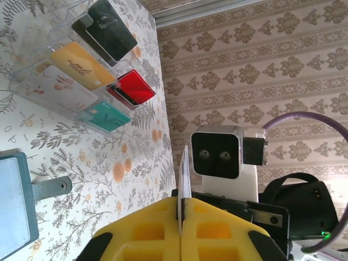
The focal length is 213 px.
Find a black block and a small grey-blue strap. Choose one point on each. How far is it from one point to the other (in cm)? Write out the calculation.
Black block: at (111, 27), depth ≈ 27.7 cm
Small grey-blue strap: at (51, 188), depth ≈ 25.5 cm
Offset in the image plane ≈ 21.6 cm
Depth offset = 27.7 - 25.5 = 2.2 cm
Total distance = sqrt(offset in the image plane^2 + depth offset^2) = sqrt(21.6^2 + 2.2^2) = 21.7 cm
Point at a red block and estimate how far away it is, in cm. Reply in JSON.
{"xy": [133, 87], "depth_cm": 36.1}
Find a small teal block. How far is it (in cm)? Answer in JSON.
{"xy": [103, 117], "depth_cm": 35.4}
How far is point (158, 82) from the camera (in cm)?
70.3
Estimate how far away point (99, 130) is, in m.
0.381
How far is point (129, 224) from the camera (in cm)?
6.8
